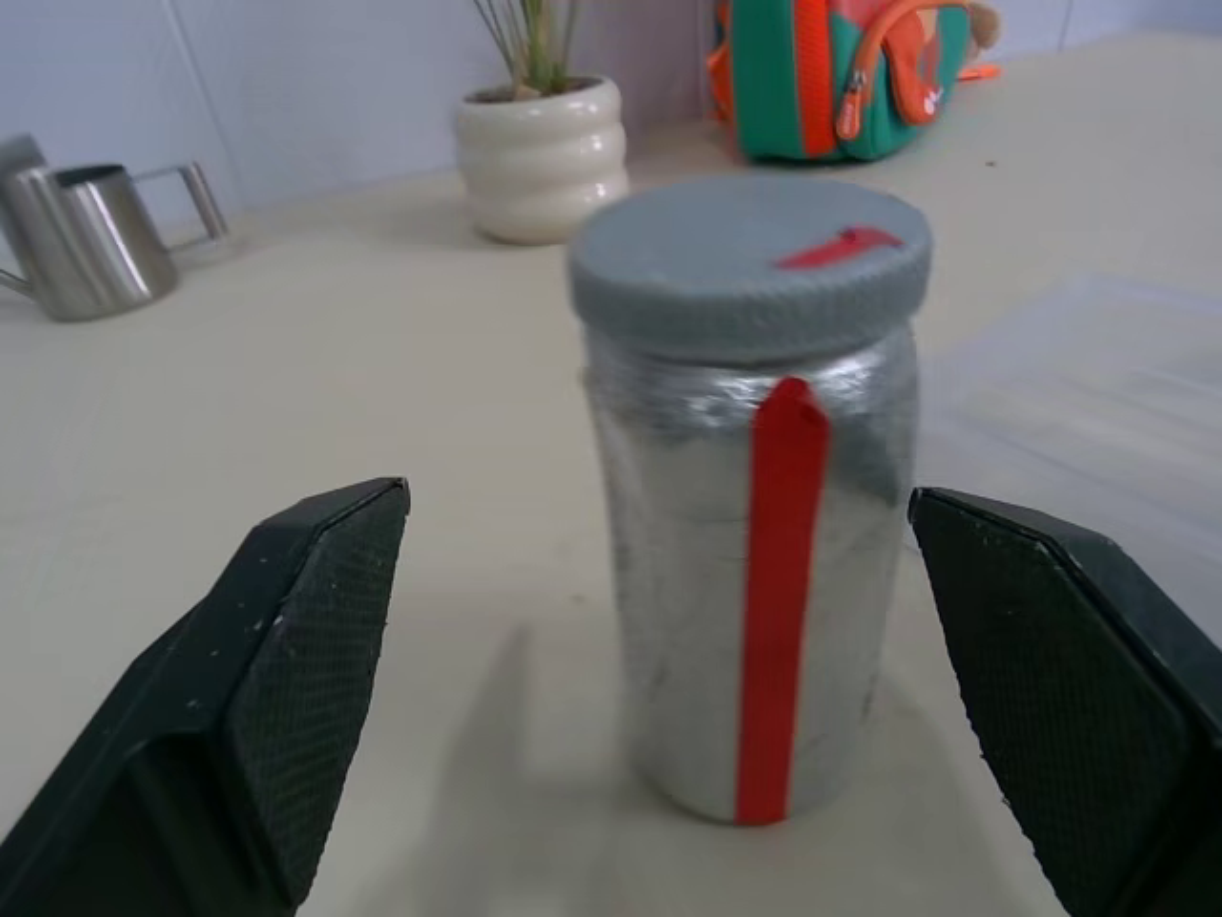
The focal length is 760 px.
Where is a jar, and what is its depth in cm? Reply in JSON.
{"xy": [751, 516], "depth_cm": 8.9}
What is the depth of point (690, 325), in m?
0.078
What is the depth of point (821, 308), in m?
0.075
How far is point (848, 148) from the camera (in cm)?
45.2
